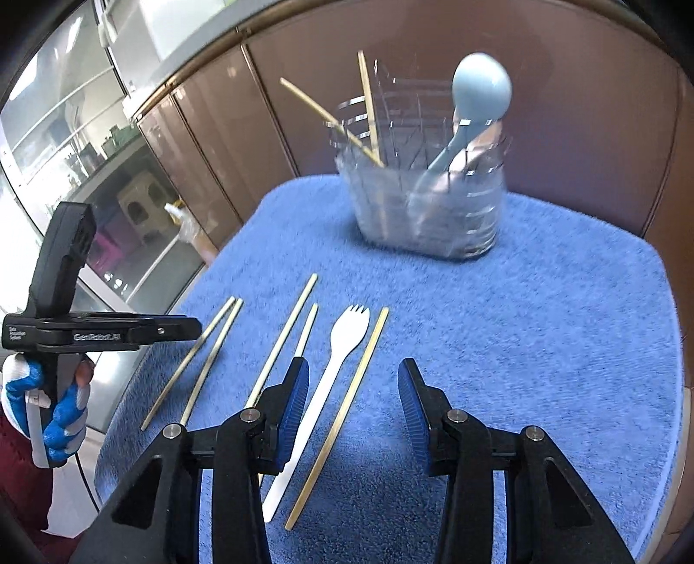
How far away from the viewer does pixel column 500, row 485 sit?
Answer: about 4.7 inches
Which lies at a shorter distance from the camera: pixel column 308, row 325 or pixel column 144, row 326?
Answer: pixel column 144, row 326
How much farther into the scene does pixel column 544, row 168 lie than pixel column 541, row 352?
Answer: about 2.5 inches
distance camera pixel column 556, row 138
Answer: about 7.5 inches
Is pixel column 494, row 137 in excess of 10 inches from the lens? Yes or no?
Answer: no
